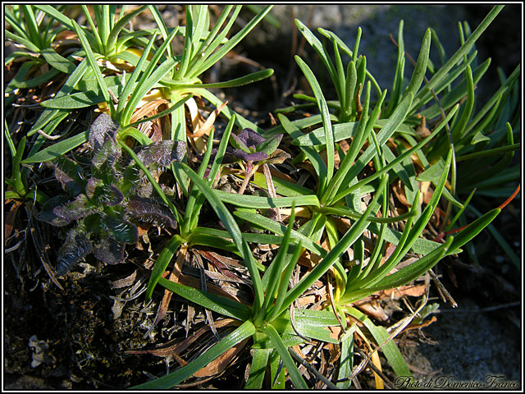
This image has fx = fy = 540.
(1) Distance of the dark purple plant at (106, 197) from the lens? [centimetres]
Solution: 21 centimetres
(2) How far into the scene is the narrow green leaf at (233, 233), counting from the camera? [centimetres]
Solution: 20 centimetres
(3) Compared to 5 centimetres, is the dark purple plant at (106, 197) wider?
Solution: yes
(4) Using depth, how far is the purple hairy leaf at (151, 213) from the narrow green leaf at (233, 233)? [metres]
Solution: 0.03 metres
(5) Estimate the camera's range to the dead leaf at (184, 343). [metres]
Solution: 0.21 metres
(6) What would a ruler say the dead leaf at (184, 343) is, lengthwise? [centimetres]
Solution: 4 centimetres
